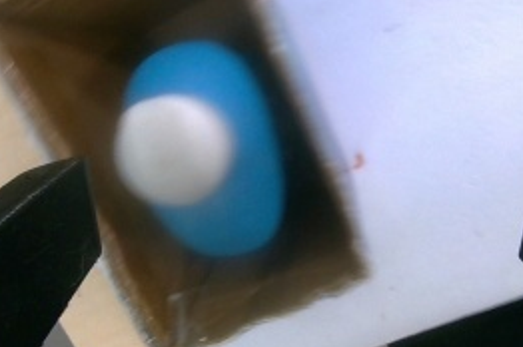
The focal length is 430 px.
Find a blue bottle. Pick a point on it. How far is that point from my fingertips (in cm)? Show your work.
Where the fingertips would meet: at (305, 182), depth ≈ 11.2 cm
Blue bottle: at (232, 178), depth ≈ 13.6 cm
Ahead = object depth - fingertip depth = 13.6 - 11.2 = 2.4 cm
Right of the fingertips ≈ -2.0 cm
Down from the fingertips ≈ 0.0 cm
Straight-line distance = √(ahead² + right² + down²) = √(2.4² + (-2.0)² + 0.0²) = 3.1 cm
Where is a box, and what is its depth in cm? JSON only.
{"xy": [182, 308], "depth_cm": 19.1}
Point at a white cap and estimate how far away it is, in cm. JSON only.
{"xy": [172, 150], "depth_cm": 12.2}
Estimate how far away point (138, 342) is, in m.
0.38
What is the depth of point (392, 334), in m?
0.34
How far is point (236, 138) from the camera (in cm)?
13.6
